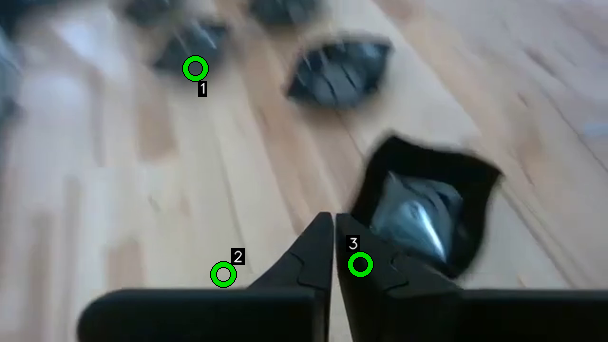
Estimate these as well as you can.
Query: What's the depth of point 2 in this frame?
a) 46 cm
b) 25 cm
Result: b
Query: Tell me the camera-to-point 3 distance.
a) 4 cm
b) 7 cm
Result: b
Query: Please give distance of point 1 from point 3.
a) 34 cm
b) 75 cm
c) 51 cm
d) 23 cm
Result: a
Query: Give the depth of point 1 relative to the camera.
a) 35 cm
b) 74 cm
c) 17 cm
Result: a
